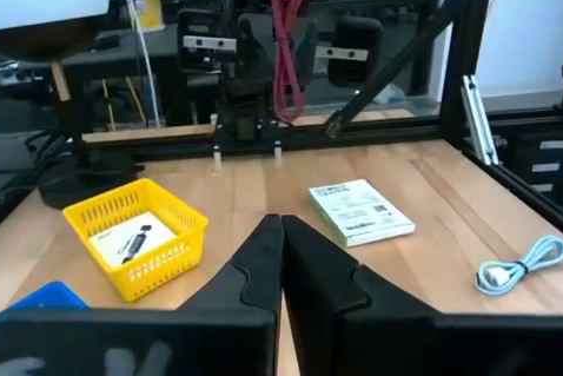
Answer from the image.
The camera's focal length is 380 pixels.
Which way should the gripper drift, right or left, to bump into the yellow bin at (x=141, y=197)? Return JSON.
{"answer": "left"}
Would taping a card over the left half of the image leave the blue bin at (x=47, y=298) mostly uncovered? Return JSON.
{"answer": "no"}
